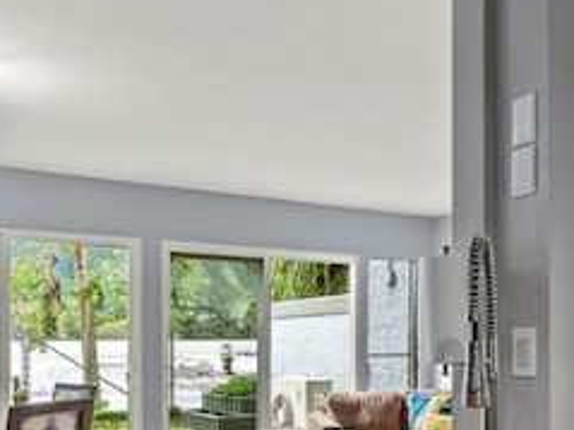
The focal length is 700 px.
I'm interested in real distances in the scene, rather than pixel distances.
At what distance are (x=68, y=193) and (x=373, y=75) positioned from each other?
275cm

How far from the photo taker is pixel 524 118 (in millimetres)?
1920

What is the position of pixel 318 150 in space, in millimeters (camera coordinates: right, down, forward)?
(205, -382, 4523)

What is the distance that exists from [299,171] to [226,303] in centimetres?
131

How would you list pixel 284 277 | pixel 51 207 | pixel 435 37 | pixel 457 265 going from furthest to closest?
pixel 284 277, pixel 51 207, pixel 435 37, pixel 457 265

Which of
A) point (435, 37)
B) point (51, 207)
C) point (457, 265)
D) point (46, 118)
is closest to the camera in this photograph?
point (457, 265)

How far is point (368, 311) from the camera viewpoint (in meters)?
6.35

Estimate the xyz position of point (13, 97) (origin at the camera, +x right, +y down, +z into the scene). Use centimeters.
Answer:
(-132, -54, 362)

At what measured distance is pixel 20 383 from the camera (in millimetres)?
4814

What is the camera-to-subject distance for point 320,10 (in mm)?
2675

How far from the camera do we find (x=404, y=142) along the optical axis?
435cm

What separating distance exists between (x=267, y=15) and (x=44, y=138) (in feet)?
6.90

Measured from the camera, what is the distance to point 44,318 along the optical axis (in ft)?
16.3

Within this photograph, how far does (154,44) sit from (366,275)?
3.83 meters

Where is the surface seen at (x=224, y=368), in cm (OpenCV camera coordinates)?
(-50, 126, 560)

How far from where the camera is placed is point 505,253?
1.94 m

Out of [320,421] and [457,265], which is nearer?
[457,265]

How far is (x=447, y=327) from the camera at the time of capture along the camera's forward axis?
1.64m

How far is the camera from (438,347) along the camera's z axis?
1.67m

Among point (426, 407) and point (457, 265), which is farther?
point (426, 407)

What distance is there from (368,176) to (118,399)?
247 centimetres

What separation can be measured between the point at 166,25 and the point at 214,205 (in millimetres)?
2967

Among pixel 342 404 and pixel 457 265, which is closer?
pixel 457 265
